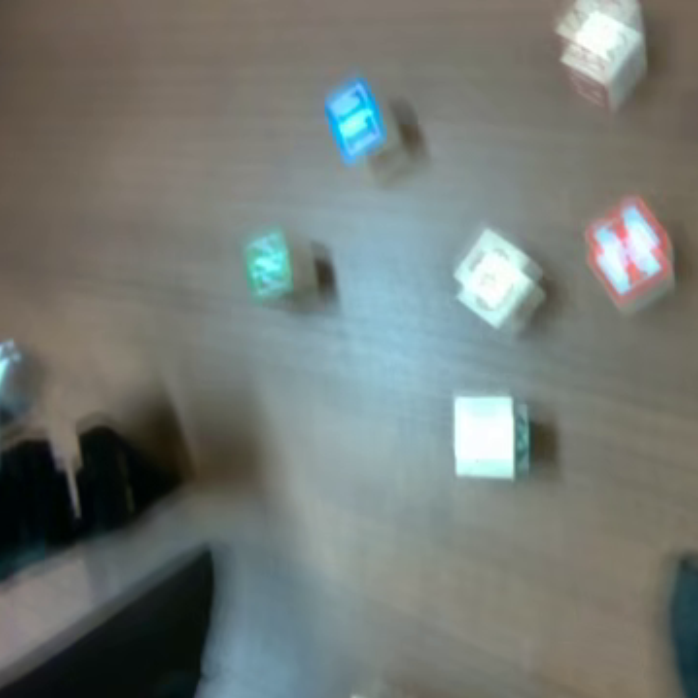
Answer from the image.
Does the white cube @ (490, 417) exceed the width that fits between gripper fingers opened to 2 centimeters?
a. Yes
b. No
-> a.
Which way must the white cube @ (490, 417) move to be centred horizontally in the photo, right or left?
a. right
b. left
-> b.
